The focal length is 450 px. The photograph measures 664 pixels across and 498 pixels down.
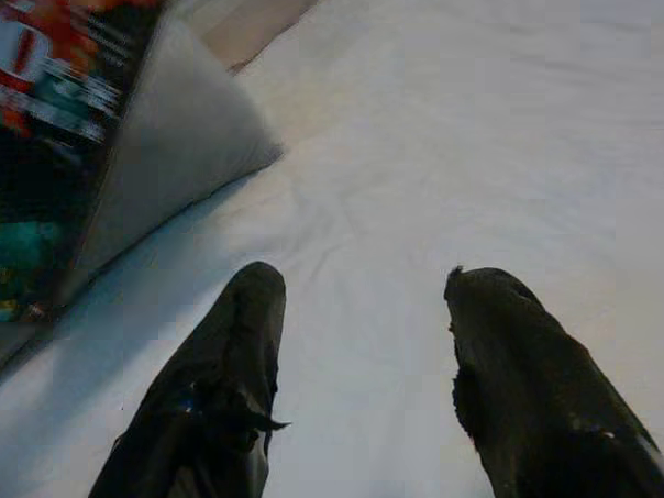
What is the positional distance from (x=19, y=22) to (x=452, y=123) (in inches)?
14.10

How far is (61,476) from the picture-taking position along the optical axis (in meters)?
0.27

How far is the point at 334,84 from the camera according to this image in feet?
1.84

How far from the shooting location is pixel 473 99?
464mm

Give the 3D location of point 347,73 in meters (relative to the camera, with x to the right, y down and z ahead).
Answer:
(0.021, -0.230, 0.575)

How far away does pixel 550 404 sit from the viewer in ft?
0.20

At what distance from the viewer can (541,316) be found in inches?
2.96

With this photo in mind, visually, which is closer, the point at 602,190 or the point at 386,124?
the point at 602,190

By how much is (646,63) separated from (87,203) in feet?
1.72

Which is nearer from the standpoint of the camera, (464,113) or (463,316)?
(463,316)

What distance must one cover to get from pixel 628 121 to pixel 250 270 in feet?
1.37

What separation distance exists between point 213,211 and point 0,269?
0.668 feet

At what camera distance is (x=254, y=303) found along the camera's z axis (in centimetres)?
8.3

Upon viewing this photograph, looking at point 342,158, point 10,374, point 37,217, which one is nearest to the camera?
point 37,217

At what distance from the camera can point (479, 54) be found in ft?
1.76

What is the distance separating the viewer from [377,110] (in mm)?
488

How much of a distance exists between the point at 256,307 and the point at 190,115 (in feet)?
1.09

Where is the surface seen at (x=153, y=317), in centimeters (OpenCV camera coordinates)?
(-13.4, 5.1, 33.1)

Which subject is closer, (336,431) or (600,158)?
(336,431)

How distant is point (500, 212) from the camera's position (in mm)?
336

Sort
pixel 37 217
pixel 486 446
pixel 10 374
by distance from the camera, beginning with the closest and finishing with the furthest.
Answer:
pixel 486 446 < pixel 37 217 < pixel 10 374

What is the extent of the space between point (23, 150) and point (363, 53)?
1.649 feet

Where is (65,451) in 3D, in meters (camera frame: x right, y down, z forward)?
(-0.167, 0.127, 0.277)
